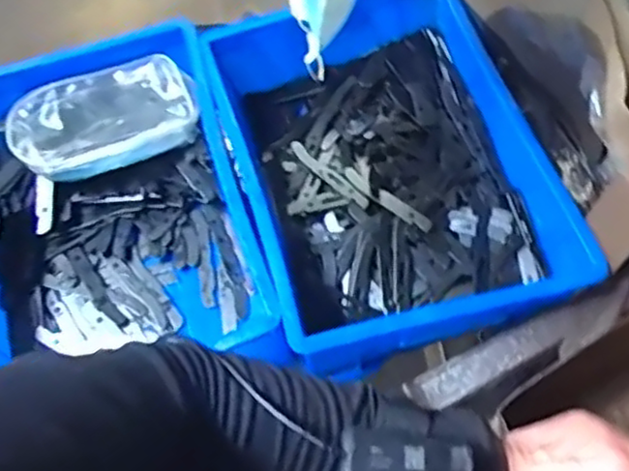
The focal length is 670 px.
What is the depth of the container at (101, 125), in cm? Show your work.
Endpoints: (8, 147), (194, 95)
Physical size ≈ 22.0 cm
Apparent size = √((194 - 8)² + (147 - 95)²) = 193 px
Distance = focal length · physical size / apparent size = 670 · 22.0 / 193 = 76.4 cm
